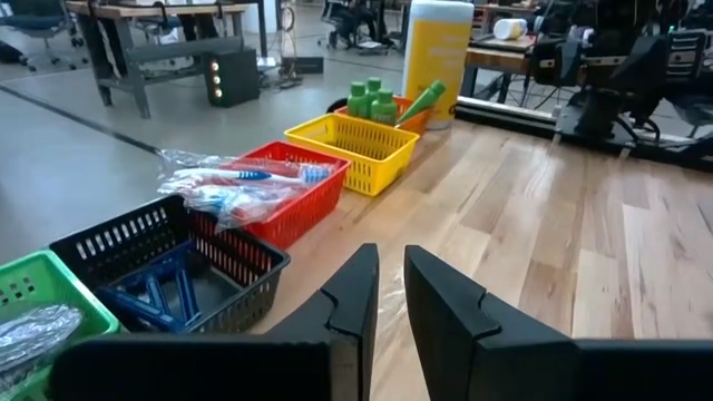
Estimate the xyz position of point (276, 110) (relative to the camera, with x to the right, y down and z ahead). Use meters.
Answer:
(-0.750, -0.845, 3.279)

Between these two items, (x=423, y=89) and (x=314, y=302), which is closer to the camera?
(x=314, y=302)

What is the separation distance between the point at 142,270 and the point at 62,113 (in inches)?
150.37

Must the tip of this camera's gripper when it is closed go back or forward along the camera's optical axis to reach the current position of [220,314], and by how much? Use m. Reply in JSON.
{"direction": "forward", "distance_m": 0.123}

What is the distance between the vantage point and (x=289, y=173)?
0.395 m

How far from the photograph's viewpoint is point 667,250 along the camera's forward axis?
1.222 ft

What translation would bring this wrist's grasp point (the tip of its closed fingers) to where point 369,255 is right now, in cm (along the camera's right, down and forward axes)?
(-0.7, -0.5, -1.3)

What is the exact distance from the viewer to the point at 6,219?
6.021 feet

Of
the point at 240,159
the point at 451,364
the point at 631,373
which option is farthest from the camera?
the point at 240,159

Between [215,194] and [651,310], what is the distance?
379 mm

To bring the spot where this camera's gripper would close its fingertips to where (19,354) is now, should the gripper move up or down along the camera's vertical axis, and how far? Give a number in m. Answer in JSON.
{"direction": "down", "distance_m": 0.061}

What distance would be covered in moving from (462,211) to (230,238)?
26.3 cm

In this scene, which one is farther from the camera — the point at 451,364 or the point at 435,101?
the point at 435,101

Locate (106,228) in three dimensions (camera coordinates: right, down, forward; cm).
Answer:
(-21.1, 2.1, 29.8)

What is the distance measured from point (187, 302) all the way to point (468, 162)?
419 mm

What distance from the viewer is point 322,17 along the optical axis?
4.693 m

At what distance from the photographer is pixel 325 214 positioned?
41.2 centimetres

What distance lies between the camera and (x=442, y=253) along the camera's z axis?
361mm

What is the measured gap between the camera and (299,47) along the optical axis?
4.532 m

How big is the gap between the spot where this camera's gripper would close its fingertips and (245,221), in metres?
0.206

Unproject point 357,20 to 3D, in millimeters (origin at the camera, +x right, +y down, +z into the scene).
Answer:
(-29, -2361, 4630)

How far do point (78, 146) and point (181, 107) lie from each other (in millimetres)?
948

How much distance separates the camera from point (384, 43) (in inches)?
187.42

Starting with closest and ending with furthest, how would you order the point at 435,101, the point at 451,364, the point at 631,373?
1. the point at 631,373
2. the point at 451,364
3. the point at 435,101

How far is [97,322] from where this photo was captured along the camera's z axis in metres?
0.222

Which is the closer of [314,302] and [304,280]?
[314,302]

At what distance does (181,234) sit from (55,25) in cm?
466.8
